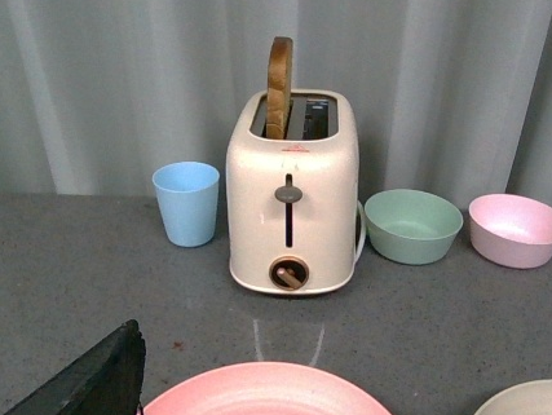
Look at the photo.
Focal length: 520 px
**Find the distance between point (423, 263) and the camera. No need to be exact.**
Roughly 60 cm.

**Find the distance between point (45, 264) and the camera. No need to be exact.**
Roughly 62 cm.

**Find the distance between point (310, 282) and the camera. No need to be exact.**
Roughly 53 cm.

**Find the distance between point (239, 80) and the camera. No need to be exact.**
Roughly 69 cm.

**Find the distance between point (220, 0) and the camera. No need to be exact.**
Roughly 64 cm.

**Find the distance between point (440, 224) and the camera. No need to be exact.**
Roughly 65 cm.

